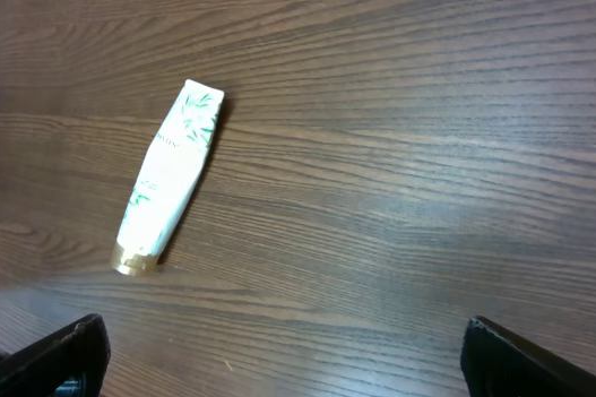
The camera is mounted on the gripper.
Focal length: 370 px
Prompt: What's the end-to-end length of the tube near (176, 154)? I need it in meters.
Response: 0.212 meters.

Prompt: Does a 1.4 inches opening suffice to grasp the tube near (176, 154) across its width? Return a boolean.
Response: False

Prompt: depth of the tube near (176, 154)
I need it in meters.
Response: 0.372 meters.

